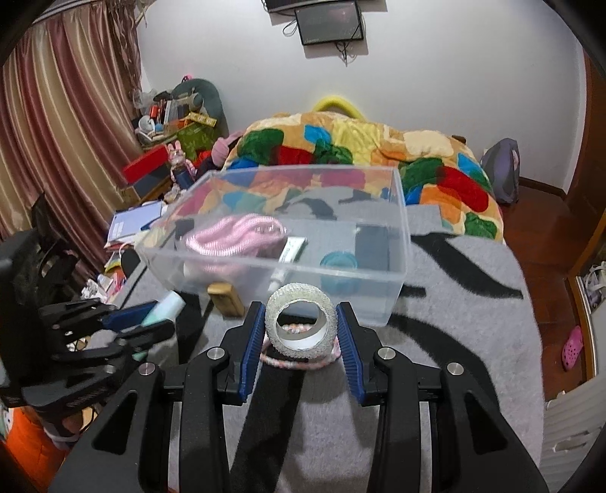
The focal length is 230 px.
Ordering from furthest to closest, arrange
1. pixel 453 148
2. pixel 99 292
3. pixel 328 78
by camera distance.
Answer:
1. pixel 328 78
2. pixel 99 292
3. pixel 453 148

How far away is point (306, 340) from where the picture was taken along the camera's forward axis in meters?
0.122

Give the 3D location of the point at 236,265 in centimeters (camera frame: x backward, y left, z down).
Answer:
(-17.5, 4.7, 1.0)

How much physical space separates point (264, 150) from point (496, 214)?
27.29 inches

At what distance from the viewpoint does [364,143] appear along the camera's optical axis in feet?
2.356

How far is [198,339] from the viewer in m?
0.206

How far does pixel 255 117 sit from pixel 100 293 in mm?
1586

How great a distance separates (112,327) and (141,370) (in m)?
0.133

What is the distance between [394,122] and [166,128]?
1.679 metres

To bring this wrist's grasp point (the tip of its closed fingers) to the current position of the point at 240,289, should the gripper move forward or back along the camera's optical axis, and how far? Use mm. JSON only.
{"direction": "forward", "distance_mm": 74}

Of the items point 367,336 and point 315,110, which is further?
point 315,110

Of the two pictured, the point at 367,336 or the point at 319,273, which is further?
the point at 319,273

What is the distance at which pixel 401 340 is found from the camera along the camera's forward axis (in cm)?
17.4

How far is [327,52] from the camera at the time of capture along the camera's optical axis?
1.103 metres

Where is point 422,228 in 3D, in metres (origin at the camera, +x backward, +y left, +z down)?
(-0.276, -0.165, -0.031)

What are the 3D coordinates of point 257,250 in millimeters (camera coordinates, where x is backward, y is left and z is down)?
(-239, 41, -1)

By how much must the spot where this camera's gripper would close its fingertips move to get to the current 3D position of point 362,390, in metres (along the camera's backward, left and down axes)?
(0.064, -0.020, 0.009)

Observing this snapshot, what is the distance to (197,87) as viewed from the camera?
1374mm

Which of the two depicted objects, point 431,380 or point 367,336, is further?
point 367,336

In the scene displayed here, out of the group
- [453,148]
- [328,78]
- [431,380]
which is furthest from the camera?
[328,78]

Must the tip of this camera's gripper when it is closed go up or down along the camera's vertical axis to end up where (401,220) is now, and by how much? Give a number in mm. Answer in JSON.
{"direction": "up", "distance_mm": 61}

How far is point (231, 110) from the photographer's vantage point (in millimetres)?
1572

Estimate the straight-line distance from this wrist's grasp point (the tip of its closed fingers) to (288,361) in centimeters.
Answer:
7.5

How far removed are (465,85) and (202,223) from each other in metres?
1.743

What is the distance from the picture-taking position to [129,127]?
1345mm

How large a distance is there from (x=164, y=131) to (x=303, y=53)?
1.153 metres

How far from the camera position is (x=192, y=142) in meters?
1.456
